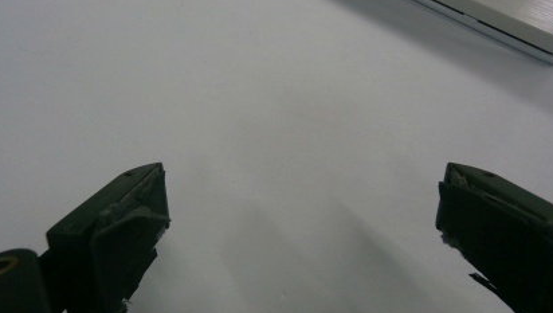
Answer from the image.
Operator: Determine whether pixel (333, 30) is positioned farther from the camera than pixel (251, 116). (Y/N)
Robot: Y.
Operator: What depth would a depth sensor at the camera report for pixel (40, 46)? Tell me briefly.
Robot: I'd say 0.180 m.
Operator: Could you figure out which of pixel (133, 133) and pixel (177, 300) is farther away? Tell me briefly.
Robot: Pixel (133, 133) is the more distant one.
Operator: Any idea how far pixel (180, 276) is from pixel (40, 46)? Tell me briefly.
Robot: 0.172 m or so.
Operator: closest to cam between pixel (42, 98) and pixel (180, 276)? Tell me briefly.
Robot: Pixel (180, 276) is in front.
